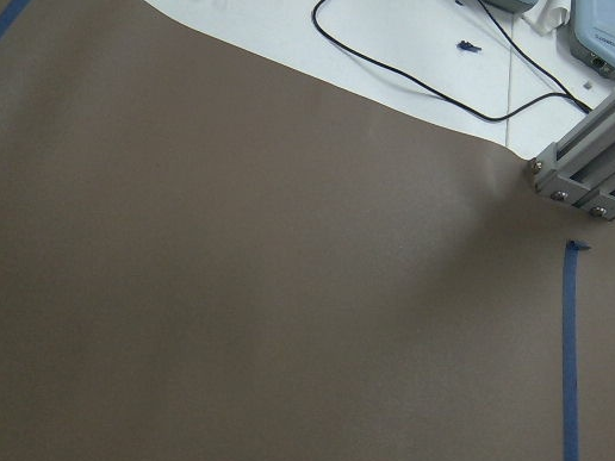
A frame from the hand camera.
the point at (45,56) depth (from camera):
34.2 cm.
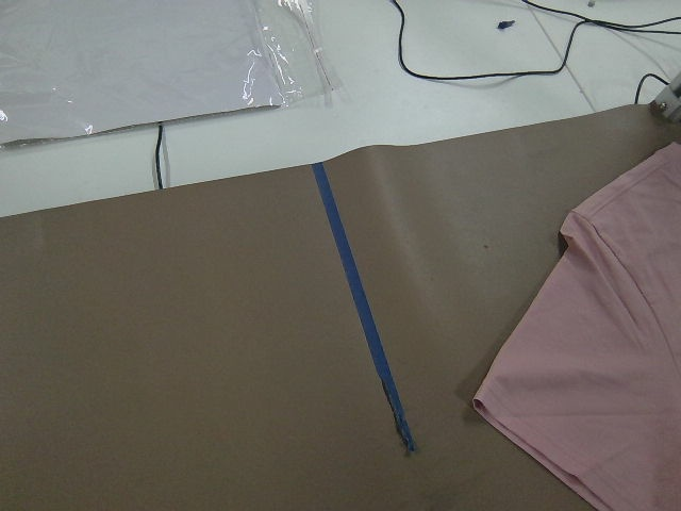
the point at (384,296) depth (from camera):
40.0 cm.
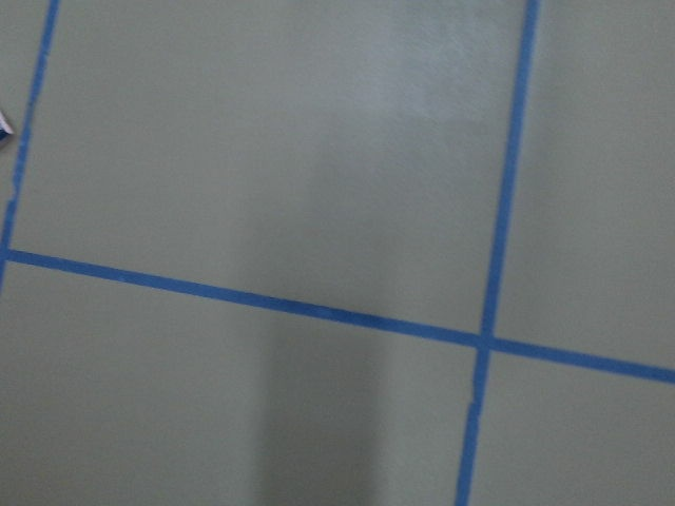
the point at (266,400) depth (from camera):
37.5 cm.
